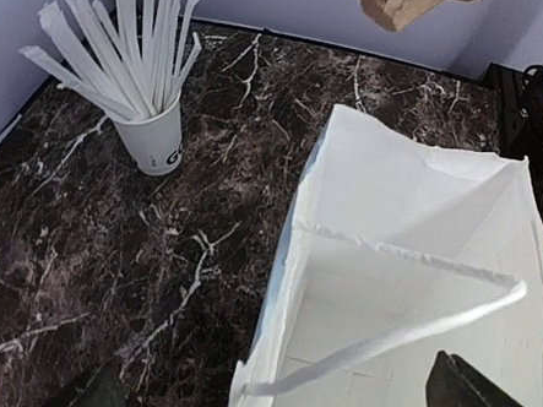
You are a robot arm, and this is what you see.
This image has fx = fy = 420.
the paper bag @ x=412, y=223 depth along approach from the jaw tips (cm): 15.1
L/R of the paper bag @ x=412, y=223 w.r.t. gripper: right
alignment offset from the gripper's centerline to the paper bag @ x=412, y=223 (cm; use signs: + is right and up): 8.7, -4.8
